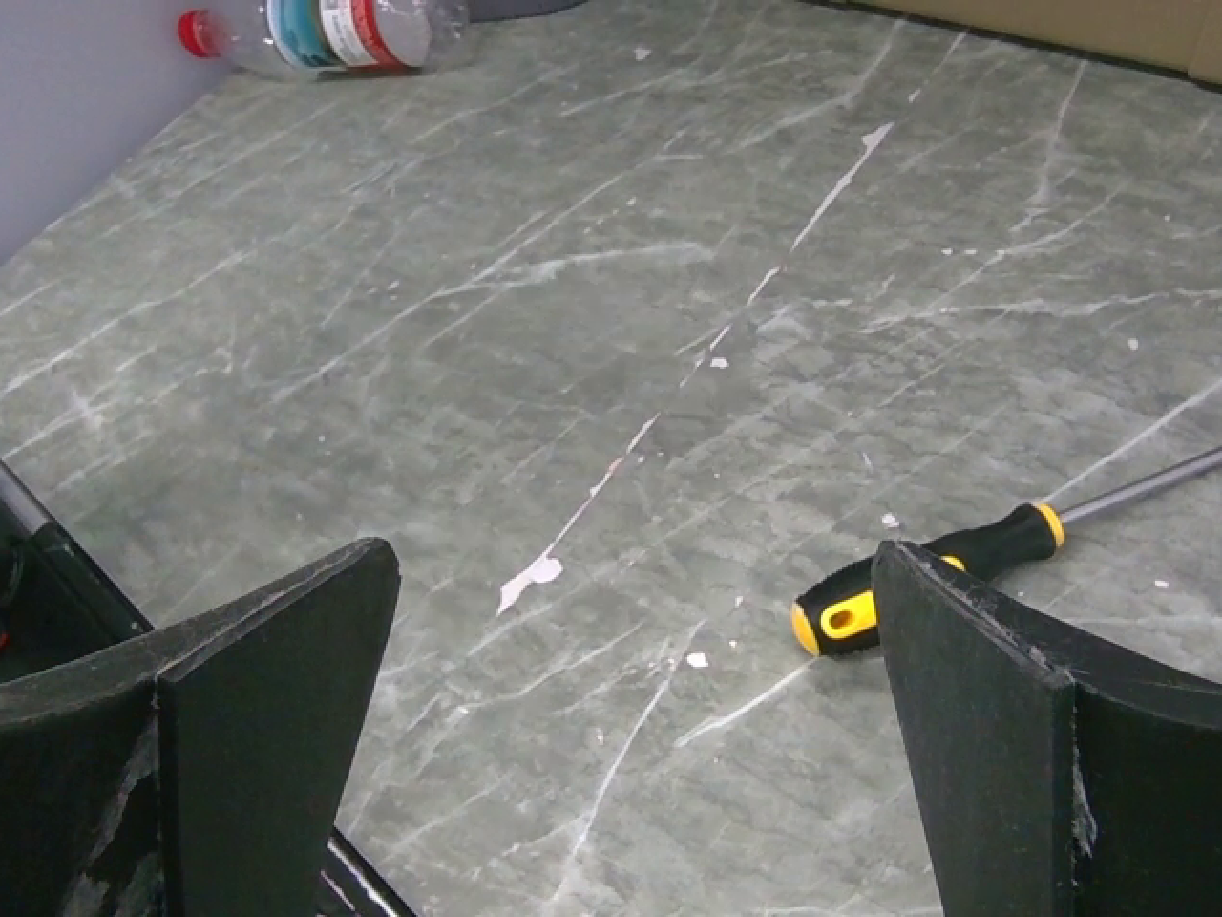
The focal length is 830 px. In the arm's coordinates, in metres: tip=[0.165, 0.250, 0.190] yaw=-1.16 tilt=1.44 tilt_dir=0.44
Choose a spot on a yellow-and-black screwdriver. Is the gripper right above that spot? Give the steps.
Yellow-and-black screwdriver: pixel (833, 610)
Where the gripper would land: (779, 769)
Error right in the picture ≈ 0.027 m
Error up in the picture ≈ 0.046 m
Picture right, in the arm's axes = (cos(yaw), sin(yaw)) = (cos(-1.16), sin(-1.16)) = (0.399, -0.917)
Picture up, in the arm's axes = (-sin(yaw), cos(yaw)) = (0.917, 0.399)
Move = error right · picture right + error up · picture up = 0.027 · (0.399, -0.917) + 0.046 · (0.917, 0.399) = (0.053, -0.006) m
Target = tip + move = (0.165, 0.250) + (0.053, -0.006) = (0.218, 0.244) m
Distance to move = √(0.053² + (-0.006)²) = 0.053 m
Lined up (within 0.02 m)? 0.053 ≥ 0.02, so no
